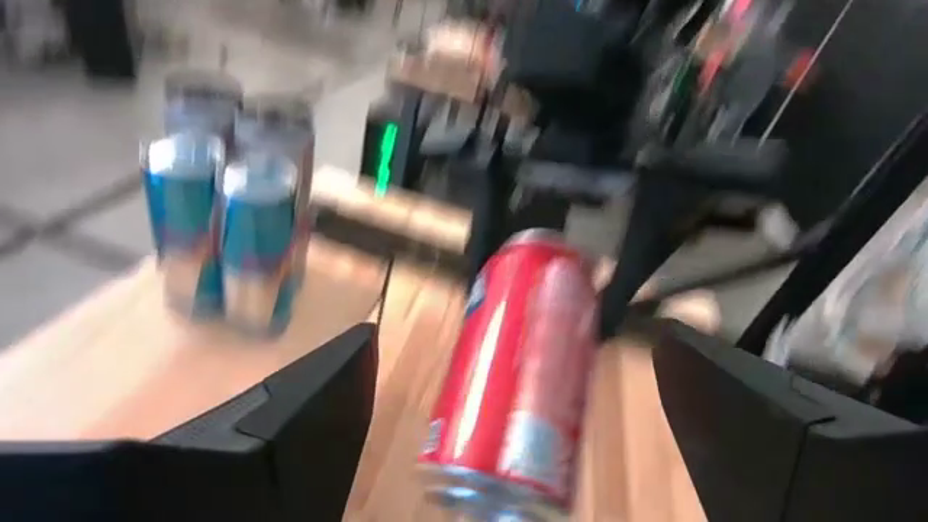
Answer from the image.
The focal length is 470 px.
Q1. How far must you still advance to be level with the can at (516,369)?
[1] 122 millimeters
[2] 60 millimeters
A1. 2

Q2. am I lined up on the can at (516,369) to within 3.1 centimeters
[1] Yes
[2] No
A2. 2

